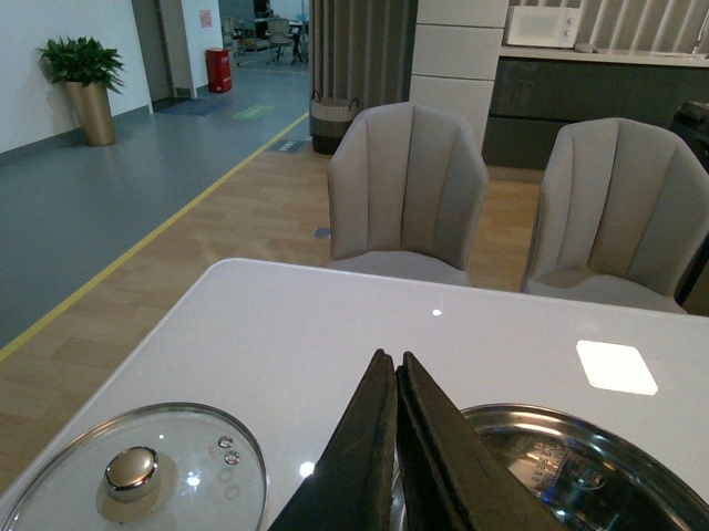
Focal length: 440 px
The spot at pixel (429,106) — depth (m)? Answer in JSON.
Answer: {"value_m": 1.372}
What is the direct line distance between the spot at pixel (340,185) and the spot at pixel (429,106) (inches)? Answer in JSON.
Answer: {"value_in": 14.6}
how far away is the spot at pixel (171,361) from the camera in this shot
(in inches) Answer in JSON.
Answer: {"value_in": 24.6}
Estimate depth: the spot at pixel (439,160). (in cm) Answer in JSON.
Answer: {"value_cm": 135.6}
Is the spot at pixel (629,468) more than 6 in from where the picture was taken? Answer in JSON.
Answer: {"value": true}
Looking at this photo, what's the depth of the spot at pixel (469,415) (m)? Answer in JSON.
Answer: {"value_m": 0.370}
